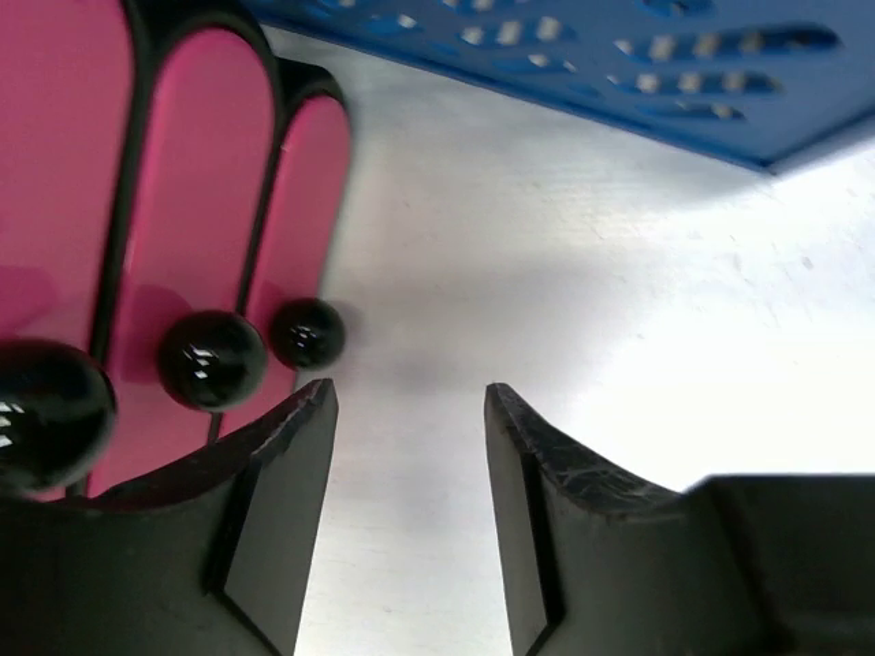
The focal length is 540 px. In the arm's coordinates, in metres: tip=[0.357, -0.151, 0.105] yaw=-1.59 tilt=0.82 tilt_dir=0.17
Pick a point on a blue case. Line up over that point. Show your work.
Blue case: at (760, 85)
Where the gripper would land: (456, 355)
Offset right in the picture ~ 0.090 m
Offset up in the picture ~ 0.082 m
Picture right, in the arm's axes = (cos(yaw), sin(yaw)) = (cos(-1.59), sin(-1.59)) = (-0.019, -1.000)
Picture up, in the arm's axes = (-sin(yaw), cos(yaw)) = (1.000, -0.019)
Move = offset right * picture right + offset up * picture up = 0.090 * (-0.019, -1.000) + 0.082 * (1.000, -0.019) = (0.080, -0.092) m
Target = tip + move = (0.357, -0.151) + (0.080, -0.092) = (0.437, -0.243) m
Length of the move = sqrt(0.080**2 + (-0.092)**2) = 0.122 m
Lined up already (within 0.02 m)? 0.122 >= 0.02, so no
